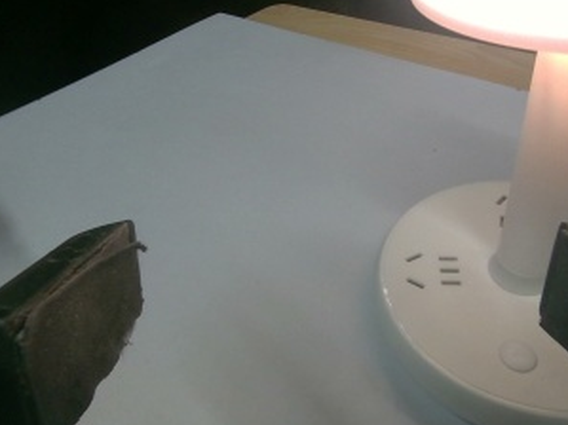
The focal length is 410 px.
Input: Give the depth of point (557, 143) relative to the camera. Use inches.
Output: It's about 4.5 in away.
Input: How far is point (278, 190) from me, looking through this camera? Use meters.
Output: That's 0.277 m.
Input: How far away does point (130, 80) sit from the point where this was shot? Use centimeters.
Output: Its depth is about 44.4 cm.
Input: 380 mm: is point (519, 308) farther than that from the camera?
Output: Nope.
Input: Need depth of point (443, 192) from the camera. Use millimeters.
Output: Roughly 206 mm.
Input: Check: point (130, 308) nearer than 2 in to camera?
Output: Nope.
